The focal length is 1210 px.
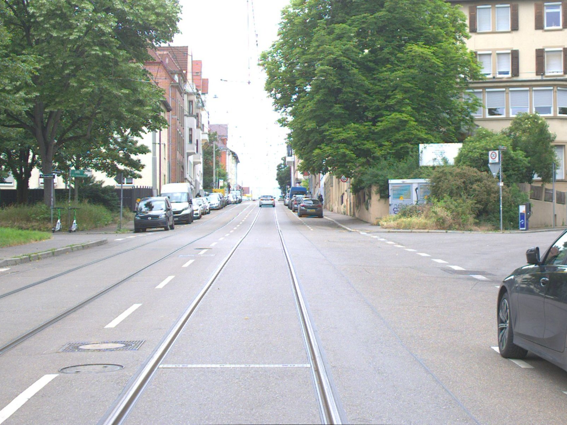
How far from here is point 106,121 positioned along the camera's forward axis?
6470cm

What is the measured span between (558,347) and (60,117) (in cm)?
5255

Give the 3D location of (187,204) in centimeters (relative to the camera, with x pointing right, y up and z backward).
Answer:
(-599, 52, -7637)

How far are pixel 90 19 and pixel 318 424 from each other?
1879 inches

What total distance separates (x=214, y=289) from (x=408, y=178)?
46.5 metres

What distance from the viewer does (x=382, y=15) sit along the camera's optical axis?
7131cm

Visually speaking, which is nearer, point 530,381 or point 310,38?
point 530,381

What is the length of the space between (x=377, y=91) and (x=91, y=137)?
18.5 metres

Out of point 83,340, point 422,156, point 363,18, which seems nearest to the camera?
point 83,340

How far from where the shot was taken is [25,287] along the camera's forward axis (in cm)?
2034

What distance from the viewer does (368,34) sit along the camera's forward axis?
238ft

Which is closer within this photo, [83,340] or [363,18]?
[83,340]

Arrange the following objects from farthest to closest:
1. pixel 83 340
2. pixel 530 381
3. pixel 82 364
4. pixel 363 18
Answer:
pixel 363 18 > pixel 83 340 > pixel 82 364 > pixel 530 381

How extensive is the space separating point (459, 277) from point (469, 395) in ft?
48.5

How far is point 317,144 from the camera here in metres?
72.7

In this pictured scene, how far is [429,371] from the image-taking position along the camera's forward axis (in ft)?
35.6

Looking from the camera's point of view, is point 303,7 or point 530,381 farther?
point 303,7

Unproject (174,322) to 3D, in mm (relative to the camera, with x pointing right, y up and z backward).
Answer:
(-1299, -1299, -14474)

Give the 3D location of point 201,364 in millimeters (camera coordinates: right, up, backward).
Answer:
(-742, -1359, -10916)

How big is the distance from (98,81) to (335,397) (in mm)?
46913

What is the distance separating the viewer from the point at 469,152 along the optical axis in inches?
2627

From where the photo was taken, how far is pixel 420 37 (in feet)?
244

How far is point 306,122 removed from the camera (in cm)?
7274
